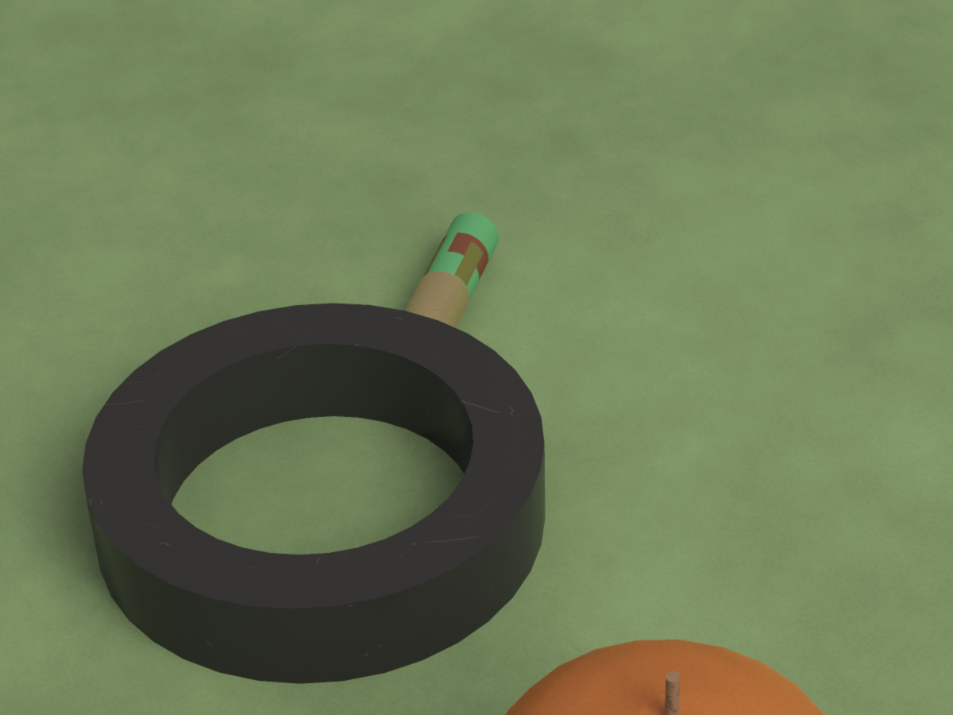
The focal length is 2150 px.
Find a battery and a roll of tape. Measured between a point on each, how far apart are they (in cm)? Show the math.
Battery: at (455, 269), depth ≈ 58.1 cm
Roll of tape: at (322, 594), depth ≈ 47.2 cm
Gap in the image plane ≈ 8.1 cm
Depth gap = 58.1 - 47.2 = 10.9 cm
Straight-line distance = √(gap in the image plane² + depth gap²) = √(8.1² + 10.9²) = 13.6 cm
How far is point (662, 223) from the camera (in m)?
0.619
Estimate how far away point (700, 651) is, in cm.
39.8
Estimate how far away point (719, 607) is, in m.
0.499
